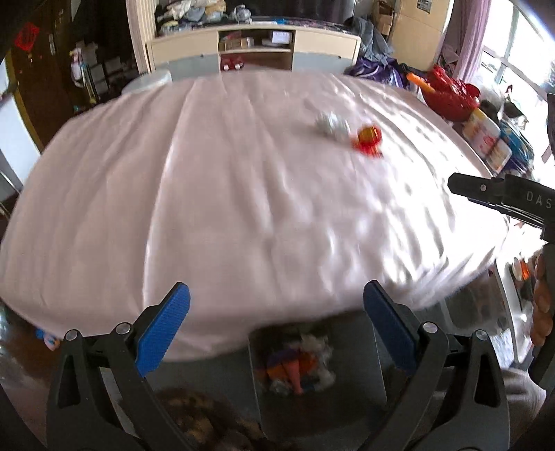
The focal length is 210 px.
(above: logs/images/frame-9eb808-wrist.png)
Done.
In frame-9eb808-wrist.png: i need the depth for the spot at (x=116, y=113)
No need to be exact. The camera is 32 cm from the spot at (x=116, y=113).
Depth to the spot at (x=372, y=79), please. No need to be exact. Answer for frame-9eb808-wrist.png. I'd say 119 cm.
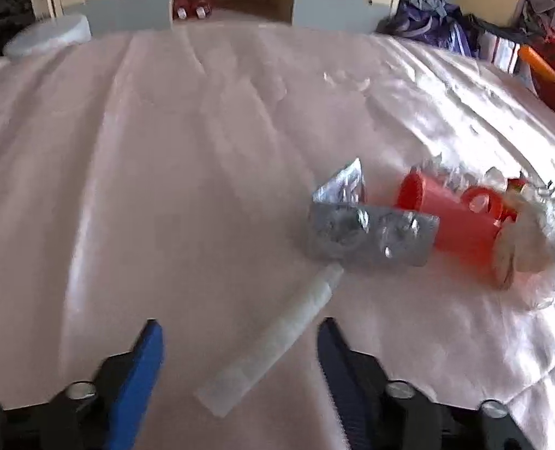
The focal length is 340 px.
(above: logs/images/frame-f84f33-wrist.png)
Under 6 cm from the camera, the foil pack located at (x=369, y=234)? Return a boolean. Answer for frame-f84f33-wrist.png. False
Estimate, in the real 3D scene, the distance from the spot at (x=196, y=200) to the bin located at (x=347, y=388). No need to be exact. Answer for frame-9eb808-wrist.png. About 51 cm apart.
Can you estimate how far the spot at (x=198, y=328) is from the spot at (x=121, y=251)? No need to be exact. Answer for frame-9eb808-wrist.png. I'd say 10 cm.
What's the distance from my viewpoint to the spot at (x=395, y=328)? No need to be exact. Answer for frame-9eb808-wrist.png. The depth is 7 cm.
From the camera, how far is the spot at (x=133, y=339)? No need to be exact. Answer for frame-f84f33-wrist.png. Around 12 cm.
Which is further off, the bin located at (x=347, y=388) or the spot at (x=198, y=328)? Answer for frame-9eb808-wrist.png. Looks like the bin located at (x=347, y=388).
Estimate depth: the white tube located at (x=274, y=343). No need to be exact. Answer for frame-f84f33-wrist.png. Looks like 13 cm.
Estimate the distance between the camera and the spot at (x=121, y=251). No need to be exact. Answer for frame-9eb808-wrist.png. Close to 16 cm.
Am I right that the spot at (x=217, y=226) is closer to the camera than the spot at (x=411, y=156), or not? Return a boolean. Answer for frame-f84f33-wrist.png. True
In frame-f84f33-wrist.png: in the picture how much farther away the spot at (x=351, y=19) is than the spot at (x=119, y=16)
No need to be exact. It's 22 cm farther away.
